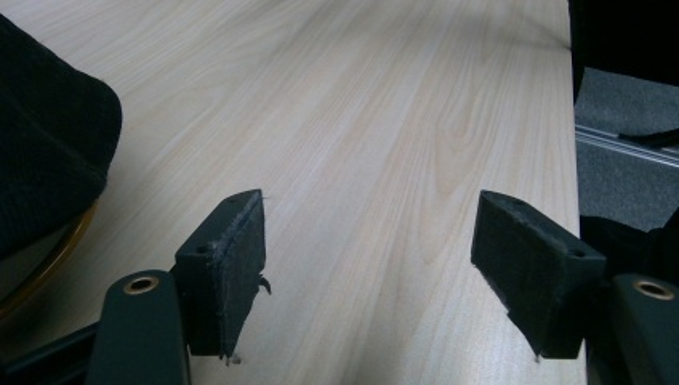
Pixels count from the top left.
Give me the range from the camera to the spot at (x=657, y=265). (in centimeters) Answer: 25.9 cm.
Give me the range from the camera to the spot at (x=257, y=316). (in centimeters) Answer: 14.5 cm.
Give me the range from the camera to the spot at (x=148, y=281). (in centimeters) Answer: 6.8 cm.
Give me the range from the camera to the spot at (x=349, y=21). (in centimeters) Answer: 31.8 cm.
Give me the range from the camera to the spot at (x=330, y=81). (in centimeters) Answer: 25.6 cm.
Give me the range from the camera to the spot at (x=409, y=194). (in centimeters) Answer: 18.9 cm.
